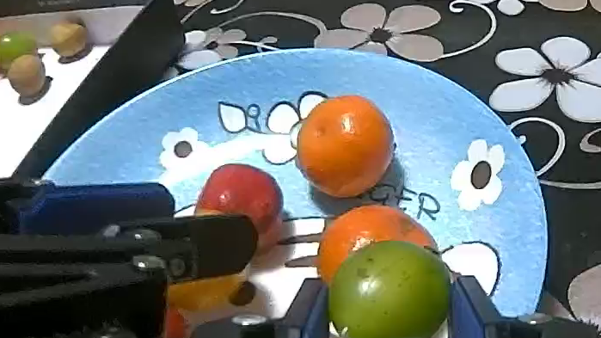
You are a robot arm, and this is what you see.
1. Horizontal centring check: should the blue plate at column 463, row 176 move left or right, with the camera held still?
Left
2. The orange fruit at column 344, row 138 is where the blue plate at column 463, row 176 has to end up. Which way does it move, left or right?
Left
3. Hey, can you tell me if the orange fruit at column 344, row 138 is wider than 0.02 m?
Yes
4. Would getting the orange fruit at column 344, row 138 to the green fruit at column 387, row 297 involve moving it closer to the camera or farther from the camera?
Closer
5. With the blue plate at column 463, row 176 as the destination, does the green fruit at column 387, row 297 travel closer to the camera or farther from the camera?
Farther
